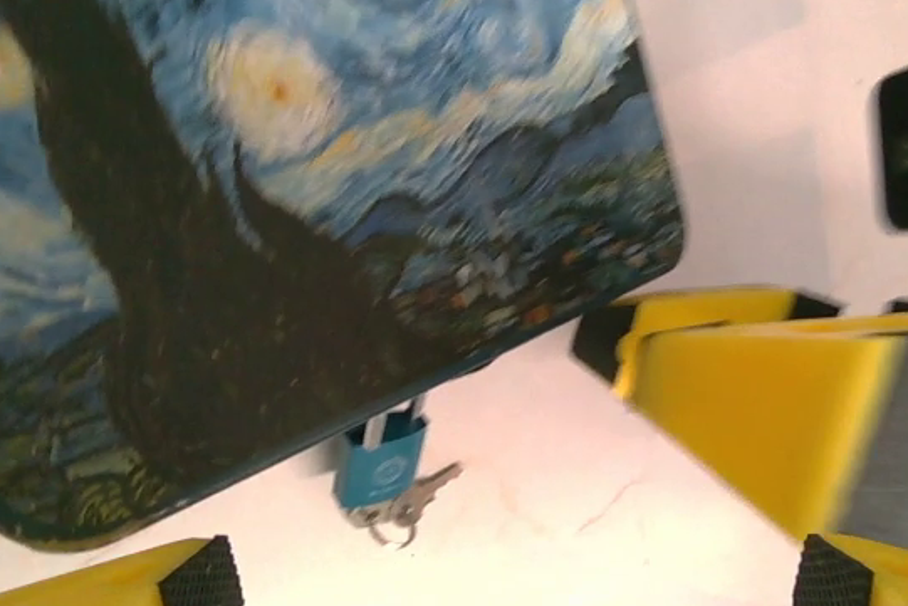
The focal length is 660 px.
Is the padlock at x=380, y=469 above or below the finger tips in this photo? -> Above.
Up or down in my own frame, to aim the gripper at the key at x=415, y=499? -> down
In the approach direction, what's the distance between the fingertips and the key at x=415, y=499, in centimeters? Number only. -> 9.7
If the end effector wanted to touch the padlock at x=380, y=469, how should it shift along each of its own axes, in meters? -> 0.036 left, 0.043 down, 0.077 forward
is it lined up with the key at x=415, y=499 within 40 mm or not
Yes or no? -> No.
